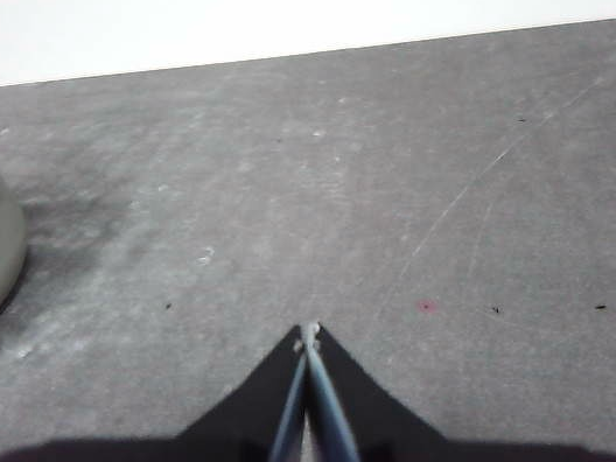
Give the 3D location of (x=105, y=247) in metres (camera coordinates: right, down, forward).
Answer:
(-0.153, 0.013, 0.399)

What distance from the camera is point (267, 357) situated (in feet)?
0.353

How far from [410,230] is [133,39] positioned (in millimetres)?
601

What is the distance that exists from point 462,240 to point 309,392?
0.821ft

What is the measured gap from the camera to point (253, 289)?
332 mm

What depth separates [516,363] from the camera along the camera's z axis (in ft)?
0.840

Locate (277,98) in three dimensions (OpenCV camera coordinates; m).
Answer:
(-0.036, -0.155, 0.615)

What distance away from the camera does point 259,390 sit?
9.3 centimetres

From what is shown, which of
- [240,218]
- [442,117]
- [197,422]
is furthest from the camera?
[442,117]

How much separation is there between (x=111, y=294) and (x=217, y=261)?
0.238ft

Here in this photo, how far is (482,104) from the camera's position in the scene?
1.682 feet

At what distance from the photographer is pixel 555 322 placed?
0.273 meters

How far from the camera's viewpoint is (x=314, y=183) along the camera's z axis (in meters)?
0.434

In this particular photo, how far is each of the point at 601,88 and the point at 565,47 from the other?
0.135m

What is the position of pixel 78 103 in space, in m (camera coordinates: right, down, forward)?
(-0.306, -0.171, 0.709)

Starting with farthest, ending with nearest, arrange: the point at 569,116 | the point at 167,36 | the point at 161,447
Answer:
the point at 167,36 > the point at 569,116 > the point at 161,447

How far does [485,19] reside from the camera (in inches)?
27.35

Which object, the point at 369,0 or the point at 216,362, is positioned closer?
the point at 216,362

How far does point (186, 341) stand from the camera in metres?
0.303

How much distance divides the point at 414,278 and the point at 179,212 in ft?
0.676

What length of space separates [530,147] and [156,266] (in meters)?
0.307

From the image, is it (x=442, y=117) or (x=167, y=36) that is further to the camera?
(x=167, y=36)

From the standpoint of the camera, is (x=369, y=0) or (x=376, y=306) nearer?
(x=376, y=306)
